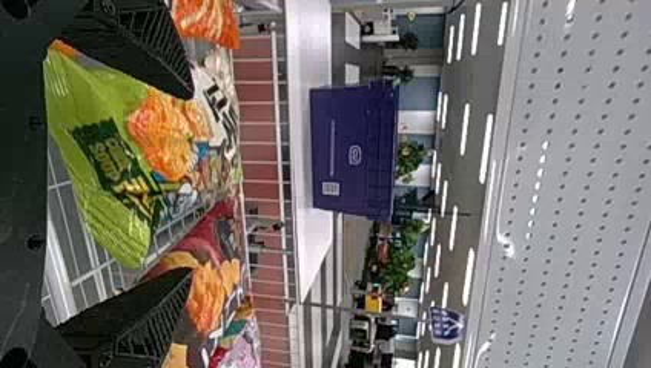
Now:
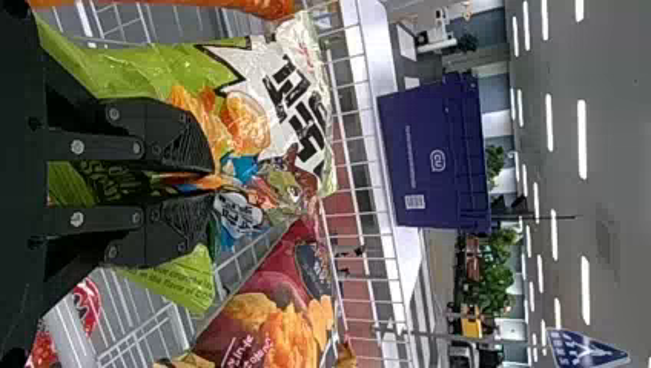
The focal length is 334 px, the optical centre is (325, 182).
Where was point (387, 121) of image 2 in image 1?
[316, 113]
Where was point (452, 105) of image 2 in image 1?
[372, 108]
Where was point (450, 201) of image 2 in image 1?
[360, 192]
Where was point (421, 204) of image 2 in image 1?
[336, 191]
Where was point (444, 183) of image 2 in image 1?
[357, 175]
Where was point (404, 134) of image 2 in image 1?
[329, 126]
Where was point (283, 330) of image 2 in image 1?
[201, 278]
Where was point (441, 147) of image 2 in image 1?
[359, 144]
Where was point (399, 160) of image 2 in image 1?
[322, 149]
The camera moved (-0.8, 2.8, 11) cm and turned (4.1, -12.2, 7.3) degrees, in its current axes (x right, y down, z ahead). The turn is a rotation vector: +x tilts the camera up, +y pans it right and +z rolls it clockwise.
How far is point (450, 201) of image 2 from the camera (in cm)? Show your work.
Same point in image 1: (360, 192)
Lens distortion: small
Corrected for the turn = (360, 192) rotated by (-4.1, 12.2, -7.3) degrees = (437, 208)
Parallax in x = 437 − 450 = -13 px
Pixels from centre = 437 − 325 = 112 px
Depth = (focal length × move right − pixels from centre × move ahead) / parallax = (334 × (-0.8) − 112 × 11) / (-13) = (-267.2 − 1232) / (-13) = -1499.2 / (-13) = 115.3 cm
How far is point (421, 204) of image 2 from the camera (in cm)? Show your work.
Same point in image 1: (336, 191)
Lens distortion: small
Corrected for the turn = (336, 191) rotated by (-4.1, 12.2, -7.3) degrees = (412, 210)
Parallax in x = 412 − 421 = -9 px, too small to triangulate
Depth ≈ 120.0 cm
